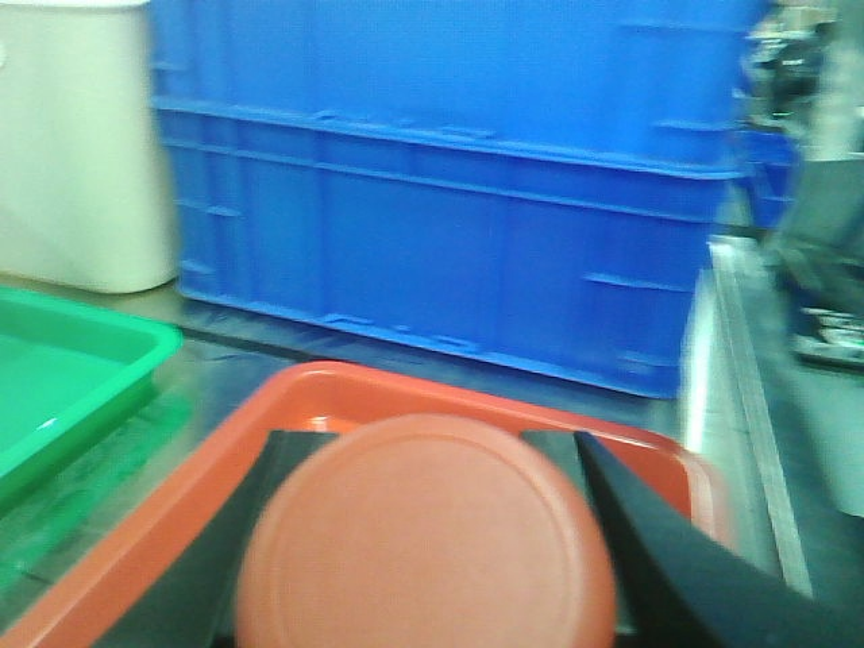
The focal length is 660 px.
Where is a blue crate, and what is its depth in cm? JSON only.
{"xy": [628, 80], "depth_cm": 39.9}
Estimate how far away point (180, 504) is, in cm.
31.9
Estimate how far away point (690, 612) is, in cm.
6.7
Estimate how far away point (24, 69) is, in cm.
48.5
